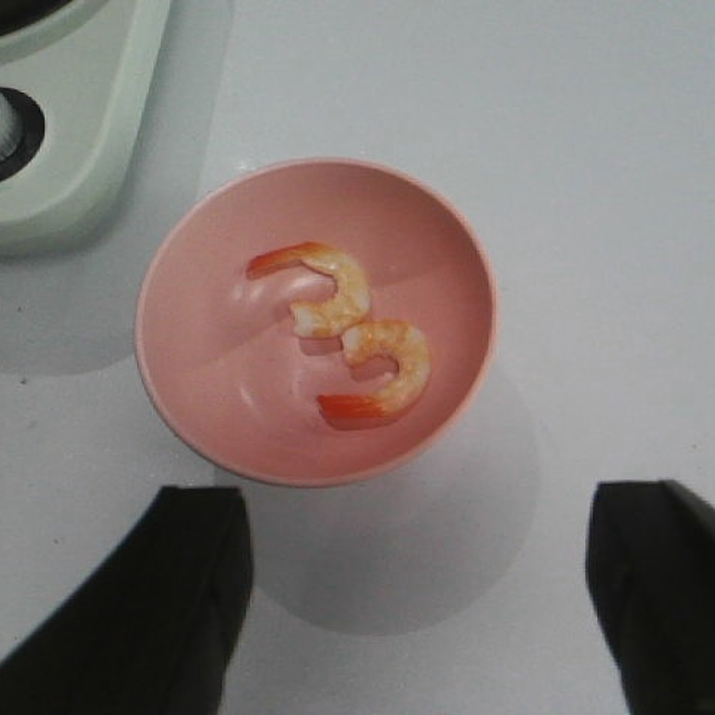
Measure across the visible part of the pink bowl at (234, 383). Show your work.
True span ≈ 13.2 cm
Edge pixels: (136, 323), (495, 323)
Apparent span = 495 − 136 = 359 px
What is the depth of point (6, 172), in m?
0.295
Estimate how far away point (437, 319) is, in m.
0.312
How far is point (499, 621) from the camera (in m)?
0.285
